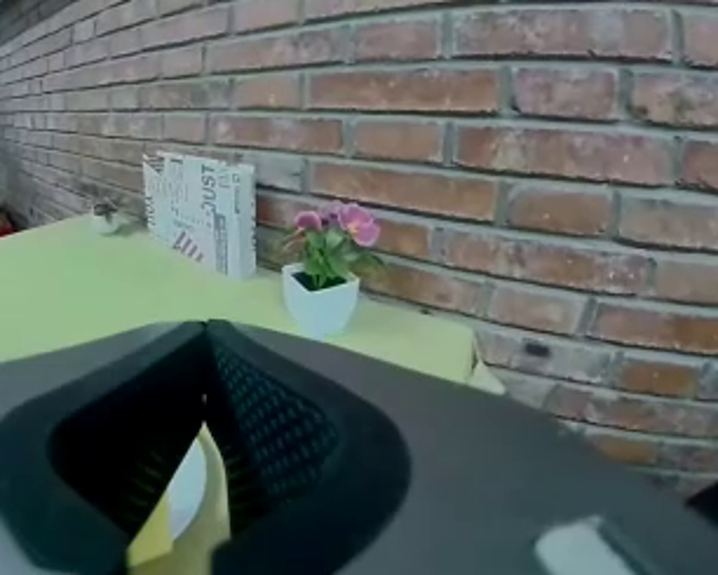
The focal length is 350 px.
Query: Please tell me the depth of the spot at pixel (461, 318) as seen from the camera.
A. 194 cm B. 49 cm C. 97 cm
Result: B. 49 cm
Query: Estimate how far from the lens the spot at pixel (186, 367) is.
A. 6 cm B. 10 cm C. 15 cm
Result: B. 10 cm
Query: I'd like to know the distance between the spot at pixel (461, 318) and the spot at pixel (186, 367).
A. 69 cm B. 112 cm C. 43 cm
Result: C. 43 cm
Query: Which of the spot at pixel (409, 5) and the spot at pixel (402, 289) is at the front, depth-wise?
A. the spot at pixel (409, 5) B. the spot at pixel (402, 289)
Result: A. the spot at pixel (409, 5)
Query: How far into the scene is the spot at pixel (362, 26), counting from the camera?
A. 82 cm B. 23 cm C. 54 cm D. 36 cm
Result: D. 36 cm
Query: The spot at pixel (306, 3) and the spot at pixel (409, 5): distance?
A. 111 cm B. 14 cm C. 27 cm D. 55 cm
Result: B. 14 cm
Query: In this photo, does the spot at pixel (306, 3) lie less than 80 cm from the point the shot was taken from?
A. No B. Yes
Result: B. Yes
